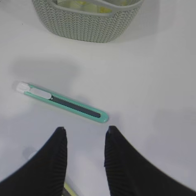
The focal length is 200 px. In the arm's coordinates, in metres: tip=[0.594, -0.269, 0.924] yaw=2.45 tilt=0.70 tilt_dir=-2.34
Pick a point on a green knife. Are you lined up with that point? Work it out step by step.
Green knife: at (62, 102)
Spot straight below the gripper: (76, 139)
Gap right in the picture ~ -0.018 m
Gap up in the picture ~ 0.049 m
Picture right, in the arm's axes = (cos(yaw), sin(yaw)) = (cos(2.45), sin(2.45)) = (-0.770, 0.638)
Picture up, in the arm's axes = (-sin(yaw), cos(yaw)) = (-0.638, -0.770)
Move = gap right * picture right + gap up * picture up = -0.018 * (-0.770, 0.638) + 0.049 * (-0.638, -0.770) = (-0.017, -0.049) m
Target = tip + move = (0.594, -0.269) + (-0.017, -0.049) = (0.577, -0.318) m
Distance to move = sqrt((-0.017)**2 + (-0.049)**2) = 0.052 m
Lined up (within 0.02 m)? 0.052 >= 0.02, so no
